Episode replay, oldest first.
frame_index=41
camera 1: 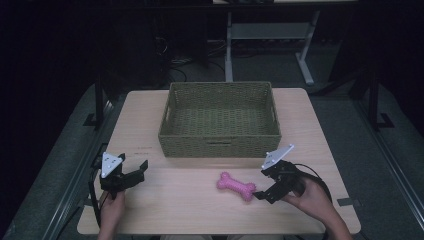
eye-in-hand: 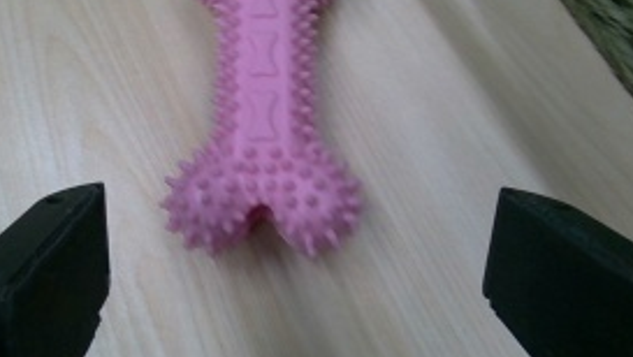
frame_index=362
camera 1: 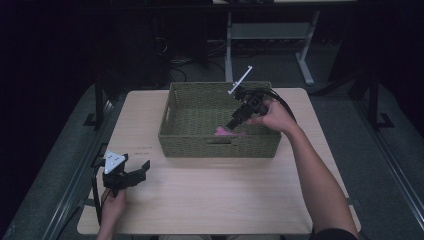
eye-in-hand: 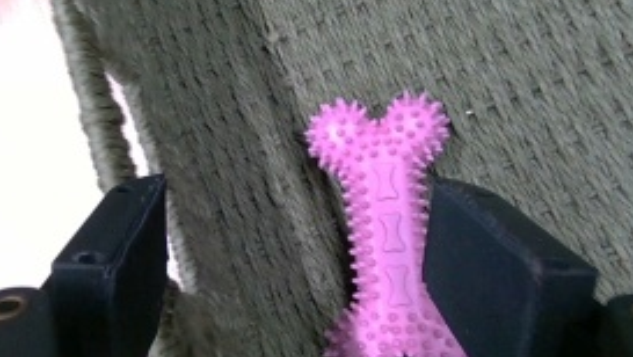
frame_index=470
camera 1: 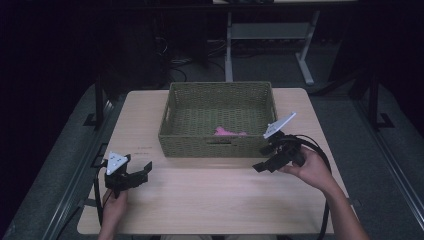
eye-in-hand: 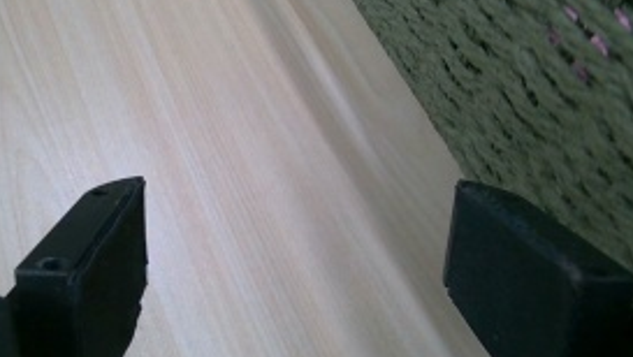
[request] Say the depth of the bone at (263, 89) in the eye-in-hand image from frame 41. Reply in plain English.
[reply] The camera sees the bone at (263, 89) in the eye-in-hand image from frame 41 at a depth of 15.2 cm.
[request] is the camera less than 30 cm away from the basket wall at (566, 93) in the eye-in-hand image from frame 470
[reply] yes
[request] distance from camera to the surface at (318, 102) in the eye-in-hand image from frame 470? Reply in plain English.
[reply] In camera coordinates, the surface at (318, 102) in the eye-in-hand image from frame 470 has a depth of 22.9 cm.
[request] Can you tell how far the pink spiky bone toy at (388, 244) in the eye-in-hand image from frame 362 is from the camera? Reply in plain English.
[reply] Measured from the camera, the pink spiky bone toy at (388, 244) in the eye-in-hand image from frame 362 is 20.1 cm away.
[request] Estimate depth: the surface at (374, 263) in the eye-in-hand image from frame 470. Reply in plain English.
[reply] The image puts the surface at (374, 263) in the eye-in-hand image from frame 470 at a depth of 20.8 cm.
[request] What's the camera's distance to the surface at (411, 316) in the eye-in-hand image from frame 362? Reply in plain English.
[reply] Looking through the camera, the surface at (411, 316) in the eye-in-hand image from frame 362 is about 19.5 cm away.
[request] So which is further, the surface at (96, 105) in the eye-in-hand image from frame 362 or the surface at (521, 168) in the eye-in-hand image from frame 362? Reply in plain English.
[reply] Between the surface at (96, 105) in the eye-in-hand image from frame 362 and the surface at (521, 168) in the eye-in-hand image from frame 362, the more distant from the lens is the surface at (521, 168) in the eye-in-hand image from frame 362.
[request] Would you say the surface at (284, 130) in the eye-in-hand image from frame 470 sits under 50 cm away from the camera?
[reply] yes
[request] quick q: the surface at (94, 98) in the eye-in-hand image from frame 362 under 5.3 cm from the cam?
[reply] no
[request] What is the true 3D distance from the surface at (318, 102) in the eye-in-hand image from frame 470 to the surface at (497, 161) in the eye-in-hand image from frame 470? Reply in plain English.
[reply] From the surface at (318, 102) in the eye-in-hand image from frame 470 to the surface at (497, 161) in the eye-in-hand image from frame 470 it is 8.1 cm.
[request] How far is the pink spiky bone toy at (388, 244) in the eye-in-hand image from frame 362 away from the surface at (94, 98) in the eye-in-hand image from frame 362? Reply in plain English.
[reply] The pink spiky bone toy at (388, 244) in the eye-in-hand image from frame 362 and the surface at (94, 98) in the eye-in-hand image from frame 362 sit about 12.2 cm from each other.
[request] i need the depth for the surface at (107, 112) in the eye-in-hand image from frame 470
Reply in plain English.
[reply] The surface at (107, 112) in the eye-in-hand image from frame 470 has a depth from the camera of 23.2 cm.
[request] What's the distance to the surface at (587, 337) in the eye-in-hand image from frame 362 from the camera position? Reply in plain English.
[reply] In camera coordinates, the surface at (587, 337) in the eye-in-hand image from frame 362 has a depth of 7.2 cm.
